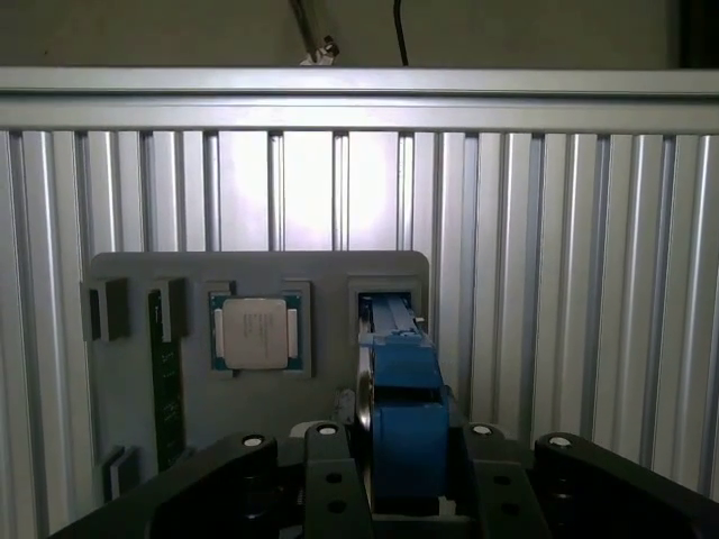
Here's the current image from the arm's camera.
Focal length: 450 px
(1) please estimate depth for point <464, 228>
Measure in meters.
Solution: 0.271 meters
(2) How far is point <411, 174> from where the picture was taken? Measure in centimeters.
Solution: 26.8 centimeters
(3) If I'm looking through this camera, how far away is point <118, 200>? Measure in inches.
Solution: 10.7 inches
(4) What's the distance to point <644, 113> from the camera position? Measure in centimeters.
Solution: 26.5 centimeters
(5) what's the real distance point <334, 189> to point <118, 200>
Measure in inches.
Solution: 5.2 inches
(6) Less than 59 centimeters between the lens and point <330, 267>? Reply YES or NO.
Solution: YES
